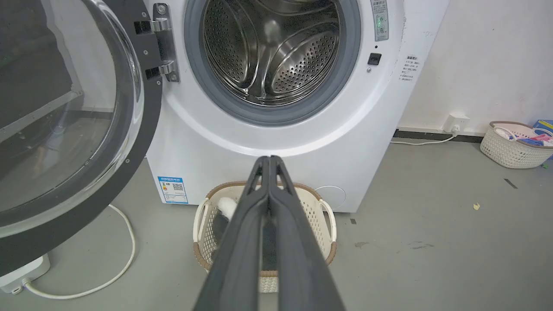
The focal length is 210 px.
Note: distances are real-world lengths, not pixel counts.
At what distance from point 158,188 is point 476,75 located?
139.4 centimetres

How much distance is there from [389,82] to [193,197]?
1.905 ft

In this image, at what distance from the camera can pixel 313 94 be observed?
47.3 centimetres

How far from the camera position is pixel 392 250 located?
602 millimetres

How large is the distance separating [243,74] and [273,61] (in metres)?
0.119

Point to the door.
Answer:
[65,120]

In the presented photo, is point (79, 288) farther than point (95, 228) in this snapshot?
No

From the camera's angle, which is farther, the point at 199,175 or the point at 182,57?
the point at 199,175

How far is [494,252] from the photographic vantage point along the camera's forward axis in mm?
604

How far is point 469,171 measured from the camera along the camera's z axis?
3.047ft

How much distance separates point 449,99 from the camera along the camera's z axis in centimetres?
100.2

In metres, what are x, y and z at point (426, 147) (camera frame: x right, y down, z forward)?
(0.779, -0.017, 1.066)

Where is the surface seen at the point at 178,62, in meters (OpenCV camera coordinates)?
(-0.195, -0.179, 0.421)

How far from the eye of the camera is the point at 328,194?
61.0cm

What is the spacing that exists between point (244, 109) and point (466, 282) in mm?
739

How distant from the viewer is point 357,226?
2.174 feet

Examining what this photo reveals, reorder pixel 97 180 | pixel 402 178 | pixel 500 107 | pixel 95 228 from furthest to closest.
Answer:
1. pixel 500 107
2. pixel 402 178
3. pixel 95 228
4. pixel 97 180

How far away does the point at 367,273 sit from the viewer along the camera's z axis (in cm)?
54.2
